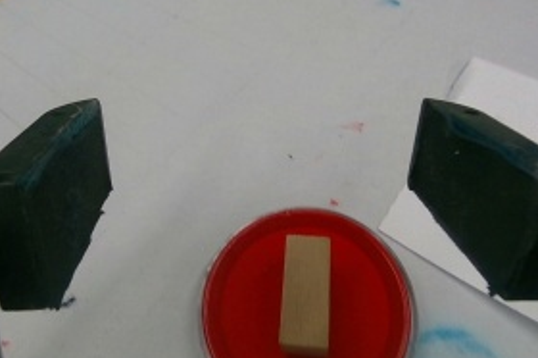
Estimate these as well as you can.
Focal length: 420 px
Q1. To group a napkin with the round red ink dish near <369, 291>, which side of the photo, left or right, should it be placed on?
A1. right

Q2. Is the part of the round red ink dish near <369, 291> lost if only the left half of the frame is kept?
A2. yes

